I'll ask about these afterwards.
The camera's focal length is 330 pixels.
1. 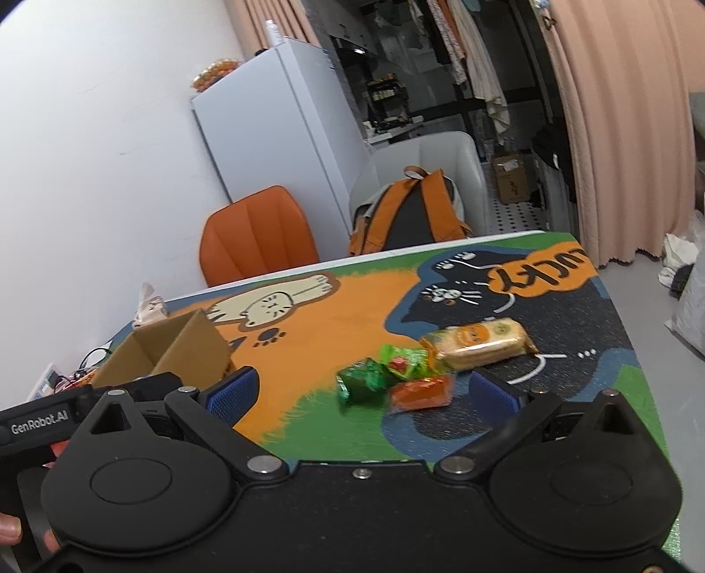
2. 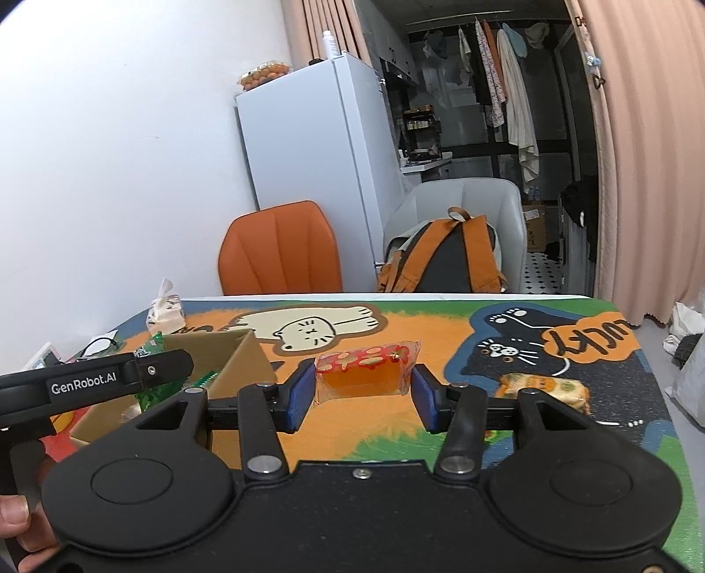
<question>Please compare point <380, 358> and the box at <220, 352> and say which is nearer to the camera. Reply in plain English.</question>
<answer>Closer: point <380, 358></answer>
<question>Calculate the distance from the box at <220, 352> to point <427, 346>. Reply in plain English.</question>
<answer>The distance is about 27.2 cm.</answer>
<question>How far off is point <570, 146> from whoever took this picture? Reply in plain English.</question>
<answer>244.4 cm from the camera.</answer>
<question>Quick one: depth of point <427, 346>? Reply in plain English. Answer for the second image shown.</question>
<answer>44.6 cm from the camera.</answer>
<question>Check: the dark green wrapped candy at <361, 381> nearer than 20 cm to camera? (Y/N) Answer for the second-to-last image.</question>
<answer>N.</answer>
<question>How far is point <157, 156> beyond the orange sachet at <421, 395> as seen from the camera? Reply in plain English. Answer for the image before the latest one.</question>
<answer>About 78.0 cm further away.</answer>
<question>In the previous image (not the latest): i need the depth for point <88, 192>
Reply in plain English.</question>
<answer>Depth: 77.6 cm.</answer>
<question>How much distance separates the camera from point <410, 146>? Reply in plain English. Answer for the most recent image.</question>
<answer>Somewhere near 301.4 cm.</answer>
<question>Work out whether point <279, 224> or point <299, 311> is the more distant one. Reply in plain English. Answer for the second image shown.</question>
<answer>I think point <279, 224>.</answer>
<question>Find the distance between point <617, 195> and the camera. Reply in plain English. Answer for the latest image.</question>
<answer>Maybe 112.3 cm.</answer>
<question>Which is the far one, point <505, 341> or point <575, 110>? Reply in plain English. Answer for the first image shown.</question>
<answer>Point <575, 110>.</answer>
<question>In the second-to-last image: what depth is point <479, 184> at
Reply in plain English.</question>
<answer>It's roughly 76.6 cm from the lens.</answer>
